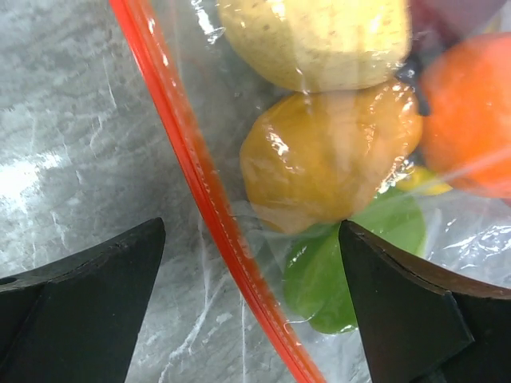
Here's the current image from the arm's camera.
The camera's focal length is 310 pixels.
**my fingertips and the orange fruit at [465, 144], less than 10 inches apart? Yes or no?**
yes

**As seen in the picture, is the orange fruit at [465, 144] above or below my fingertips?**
above

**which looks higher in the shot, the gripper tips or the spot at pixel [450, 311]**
the gripper tips

